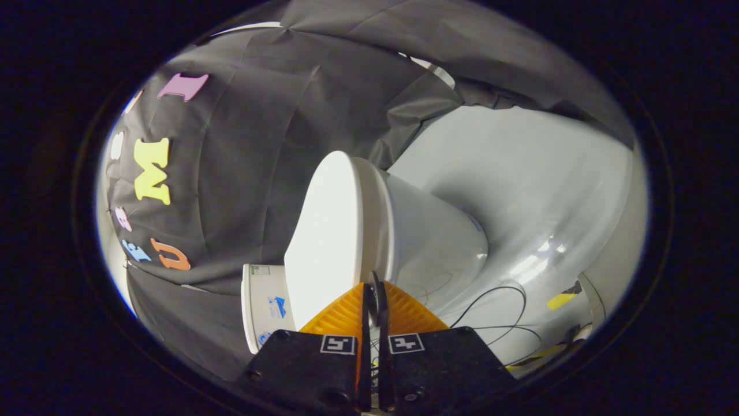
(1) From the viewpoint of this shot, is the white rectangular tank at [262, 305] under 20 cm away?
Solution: No.
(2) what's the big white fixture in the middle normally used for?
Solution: Going to the toilet
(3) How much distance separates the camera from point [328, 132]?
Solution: Point [328, 132] sits about 78.7 cm away.
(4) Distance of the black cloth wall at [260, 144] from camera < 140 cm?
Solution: Yes.
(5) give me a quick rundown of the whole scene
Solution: A white toilet with its lid down sits in the middle, in front of dark fabric hung as a backdrop. Colorful cutout letters are stuck to the fabric on the left, and there's a shiny light-grey surface with loose black cables on the right. The gripper, with orange fingers and black mounts, is at the bottom.
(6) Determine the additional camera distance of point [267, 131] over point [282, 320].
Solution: Depth difference is 27.5 cm.
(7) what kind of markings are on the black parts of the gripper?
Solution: Square black-and-white fiducial-style tags
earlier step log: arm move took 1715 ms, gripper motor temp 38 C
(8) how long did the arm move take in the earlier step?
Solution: The arm move took 1715 ms.
